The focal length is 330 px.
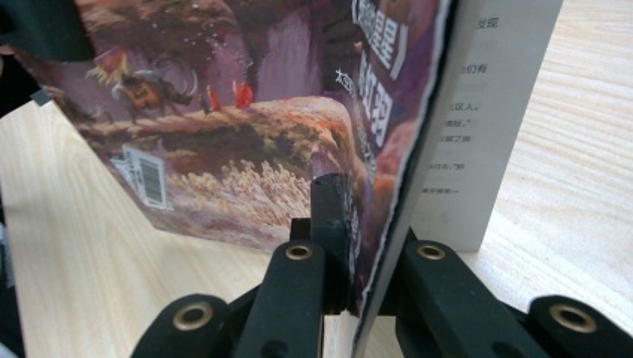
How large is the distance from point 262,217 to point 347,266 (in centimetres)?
9.1

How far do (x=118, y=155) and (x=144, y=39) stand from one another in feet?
0.236

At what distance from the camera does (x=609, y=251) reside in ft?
0.487

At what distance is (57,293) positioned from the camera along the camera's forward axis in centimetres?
20.7

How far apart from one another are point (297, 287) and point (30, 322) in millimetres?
229

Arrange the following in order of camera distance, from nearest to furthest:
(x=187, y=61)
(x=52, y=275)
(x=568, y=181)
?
1. (x=187, y=61)
2. (x=568, y=181)
3. (x=52, y=275)

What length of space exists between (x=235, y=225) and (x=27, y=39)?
113 millimetres

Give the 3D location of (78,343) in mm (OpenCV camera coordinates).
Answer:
(-133, 93, 181)

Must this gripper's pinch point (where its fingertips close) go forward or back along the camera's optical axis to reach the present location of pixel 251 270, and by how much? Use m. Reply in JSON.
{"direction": "forward", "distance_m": 0.073}

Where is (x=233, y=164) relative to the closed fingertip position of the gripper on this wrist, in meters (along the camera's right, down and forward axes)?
(-0.042, -0.012, 0.018)

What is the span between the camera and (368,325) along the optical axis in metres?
0.075

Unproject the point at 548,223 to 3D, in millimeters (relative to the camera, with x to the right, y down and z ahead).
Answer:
(118, 22, 163)

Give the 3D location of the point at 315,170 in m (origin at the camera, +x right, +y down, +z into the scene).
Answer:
(0.000, -0.003, 0.110)

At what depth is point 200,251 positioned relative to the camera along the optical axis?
0.202 m

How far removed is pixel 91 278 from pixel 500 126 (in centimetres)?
24.5

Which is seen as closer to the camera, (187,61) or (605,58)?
(187,61)

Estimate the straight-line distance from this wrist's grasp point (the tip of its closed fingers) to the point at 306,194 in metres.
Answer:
0.022

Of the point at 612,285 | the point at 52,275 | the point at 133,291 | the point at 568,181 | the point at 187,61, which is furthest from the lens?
the point at 52,275

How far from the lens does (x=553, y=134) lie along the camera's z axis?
19.6 cm

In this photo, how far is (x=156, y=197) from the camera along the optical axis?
179 millimetres

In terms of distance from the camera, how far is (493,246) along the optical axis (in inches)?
6.37

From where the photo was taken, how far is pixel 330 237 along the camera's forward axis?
82 millimetres

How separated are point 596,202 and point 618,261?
0.033 metres

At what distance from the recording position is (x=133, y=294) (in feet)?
0.635

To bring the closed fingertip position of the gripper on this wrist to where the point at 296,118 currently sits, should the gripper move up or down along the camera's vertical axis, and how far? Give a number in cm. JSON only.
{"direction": "up", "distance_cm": 2.7}

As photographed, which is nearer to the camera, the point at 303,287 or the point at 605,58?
the point at 303,287
